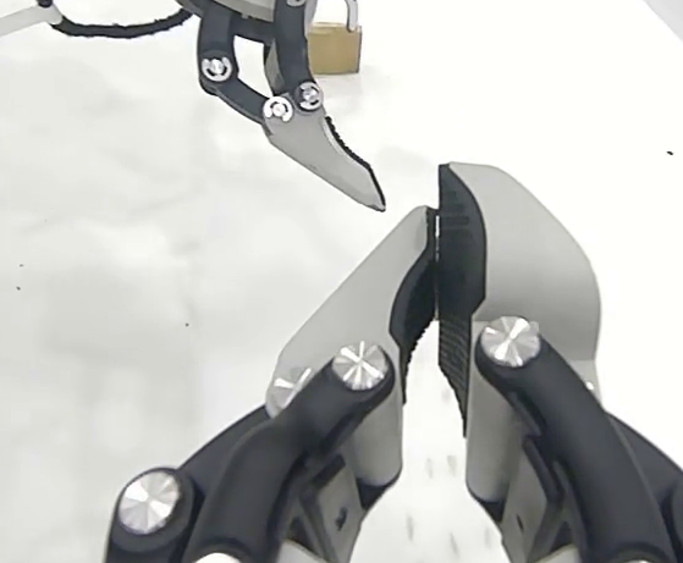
distance camera the surface at (303, 31)
Use centimetres. Format: JSON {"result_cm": 18.8}
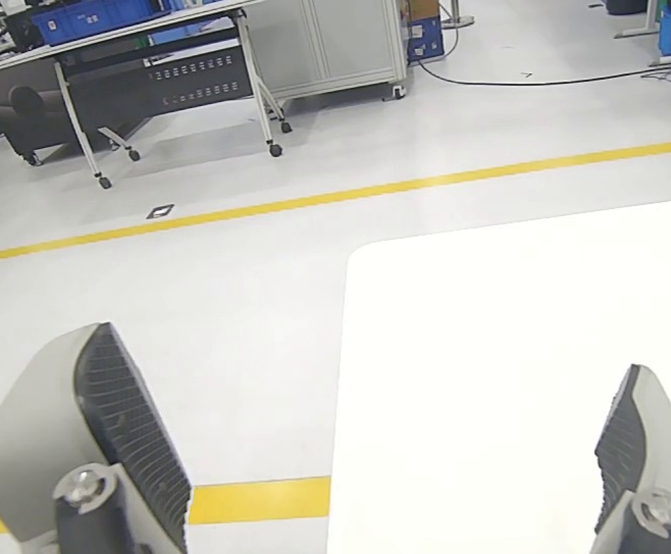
distance camera the surface at (63, 253)
Use centimetres. Format: JSON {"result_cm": 246.6}
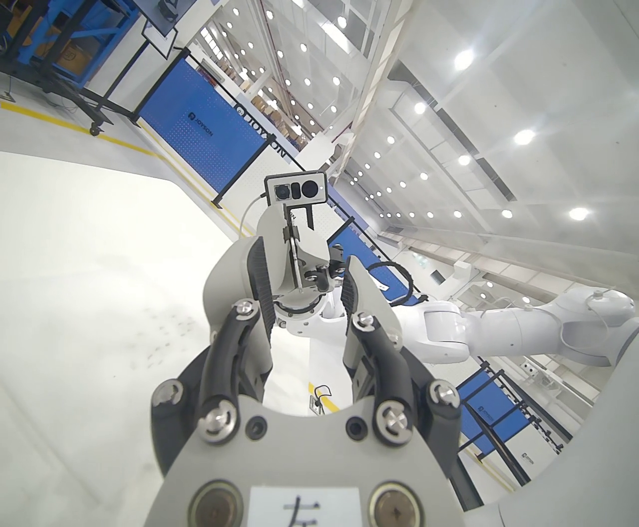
distance camera the surface at (201, 137)
Use centimetres. Format: JSON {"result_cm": 296.8}
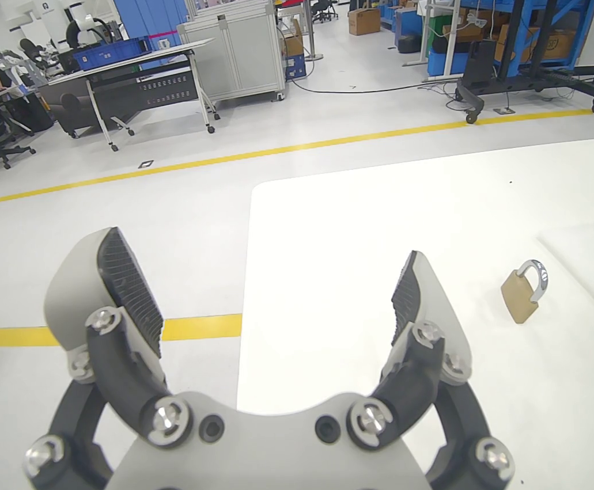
distance camera the surface at (482, 46)
Use centimetres. Format: JSON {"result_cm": 189.6}
